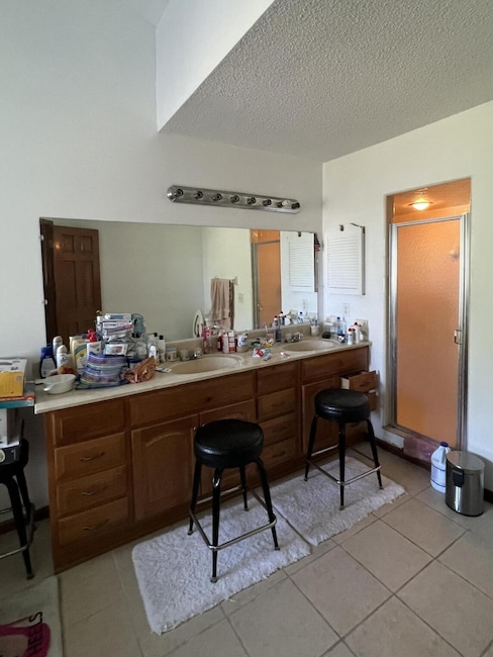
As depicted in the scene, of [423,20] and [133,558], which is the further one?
[133,558]

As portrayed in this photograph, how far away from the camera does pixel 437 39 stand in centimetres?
128

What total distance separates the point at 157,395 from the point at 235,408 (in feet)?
1.73

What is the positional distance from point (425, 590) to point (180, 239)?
2360 mm

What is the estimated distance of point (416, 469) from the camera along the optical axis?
2577mm

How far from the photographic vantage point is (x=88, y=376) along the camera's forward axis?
1.90m

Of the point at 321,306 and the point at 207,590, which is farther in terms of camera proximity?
the point at 321,306

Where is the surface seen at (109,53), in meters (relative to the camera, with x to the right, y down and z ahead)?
(-0.85, -1.72, 1.92)

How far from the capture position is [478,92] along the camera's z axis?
5.63 ft

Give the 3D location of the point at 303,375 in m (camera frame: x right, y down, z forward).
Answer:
(0.42, 0.32, 2.47)

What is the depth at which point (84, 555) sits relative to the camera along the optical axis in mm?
1913

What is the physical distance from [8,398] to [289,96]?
2.10 meters

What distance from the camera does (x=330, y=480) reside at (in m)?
2.48

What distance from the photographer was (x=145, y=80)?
6.68ft

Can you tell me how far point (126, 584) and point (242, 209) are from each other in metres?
2.37

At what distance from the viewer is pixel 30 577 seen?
1838 millimetres

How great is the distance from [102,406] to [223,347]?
40.0 inches

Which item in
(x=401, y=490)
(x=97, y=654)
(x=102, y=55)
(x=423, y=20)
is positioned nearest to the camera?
(x=423, y=20)

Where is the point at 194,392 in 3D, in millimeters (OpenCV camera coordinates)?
(-300, 356, 2039)

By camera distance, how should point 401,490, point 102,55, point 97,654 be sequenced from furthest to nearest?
point 401,490
point 102,55
point 97,654

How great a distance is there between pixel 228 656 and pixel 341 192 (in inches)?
116

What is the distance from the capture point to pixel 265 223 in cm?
271

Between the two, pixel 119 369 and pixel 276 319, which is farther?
pixel 276 319
